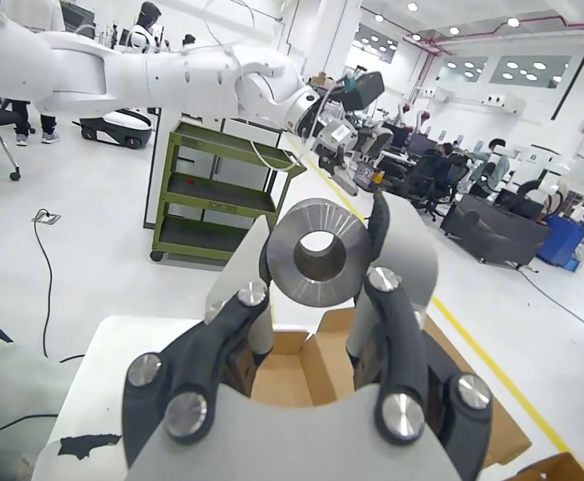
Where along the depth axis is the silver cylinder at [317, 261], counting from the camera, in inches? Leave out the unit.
5

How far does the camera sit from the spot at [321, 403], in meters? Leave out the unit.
0.54

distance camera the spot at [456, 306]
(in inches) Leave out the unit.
83

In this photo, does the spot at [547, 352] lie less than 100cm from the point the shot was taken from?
no

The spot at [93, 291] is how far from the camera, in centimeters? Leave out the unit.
138

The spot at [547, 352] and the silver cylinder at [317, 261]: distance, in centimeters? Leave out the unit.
264

